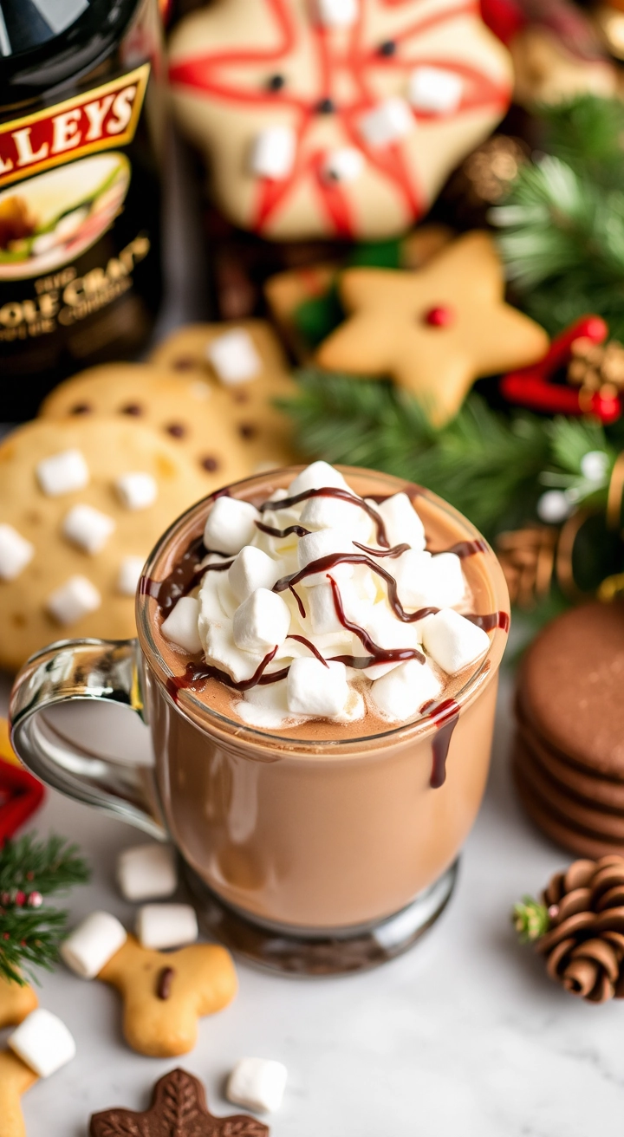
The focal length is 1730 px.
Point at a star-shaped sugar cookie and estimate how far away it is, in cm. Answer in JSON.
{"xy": [432, 325], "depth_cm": 51.9}
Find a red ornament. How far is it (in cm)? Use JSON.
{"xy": [555, 393], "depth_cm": 51.0}
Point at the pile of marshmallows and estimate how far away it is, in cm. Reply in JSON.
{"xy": [276, 616], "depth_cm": 36.5}
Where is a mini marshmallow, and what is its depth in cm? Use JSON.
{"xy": [94, 944], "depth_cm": 42.9}
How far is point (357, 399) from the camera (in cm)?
50.7
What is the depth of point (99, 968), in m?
0.430
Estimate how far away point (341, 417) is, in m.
0.515
